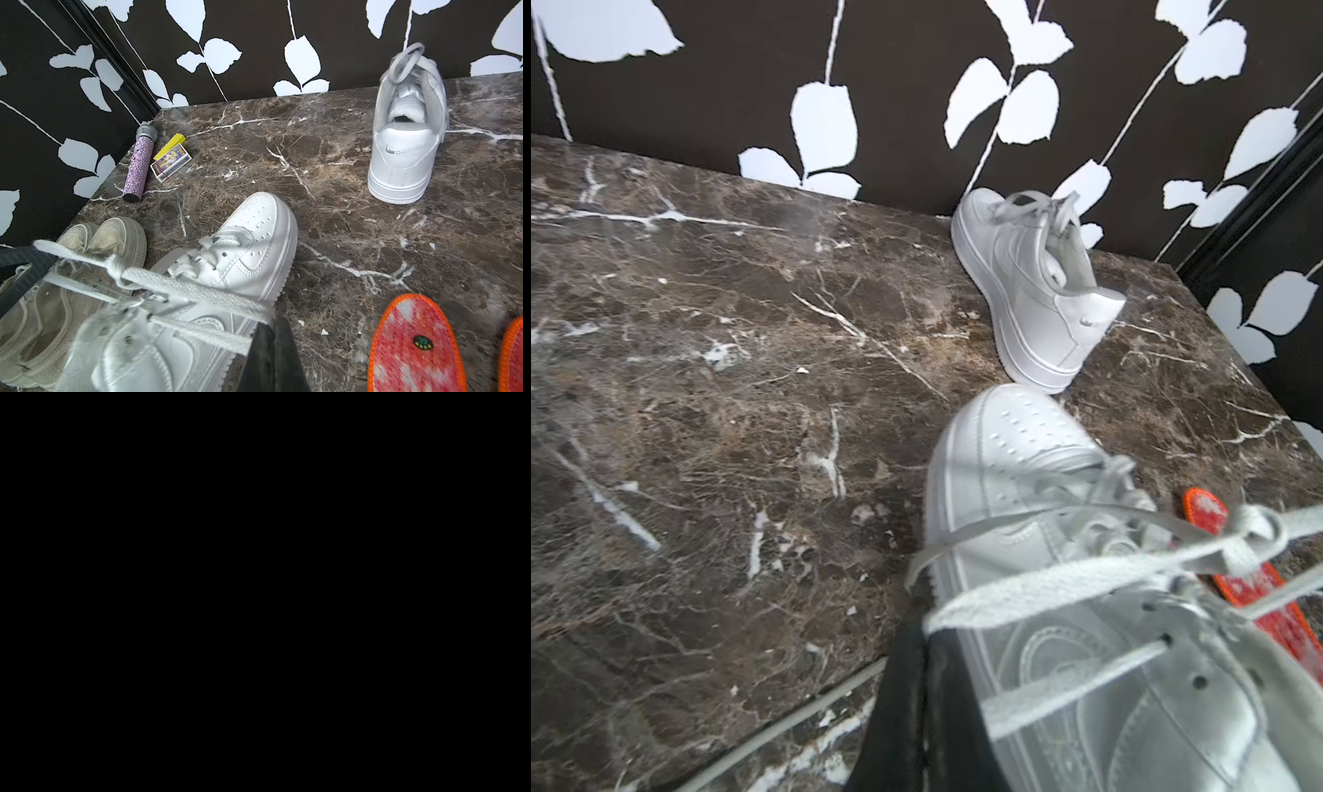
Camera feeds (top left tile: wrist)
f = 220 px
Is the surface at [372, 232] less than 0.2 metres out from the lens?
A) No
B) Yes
A)
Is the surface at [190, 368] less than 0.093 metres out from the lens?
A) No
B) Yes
A)
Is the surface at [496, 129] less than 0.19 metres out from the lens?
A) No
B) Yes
A)
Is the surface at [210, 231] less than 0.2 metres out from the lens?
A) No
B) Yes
A)
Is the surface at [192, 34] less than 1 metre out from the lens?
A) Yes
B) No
A)
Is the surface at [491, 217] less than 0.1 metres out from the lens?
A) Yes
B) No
B)
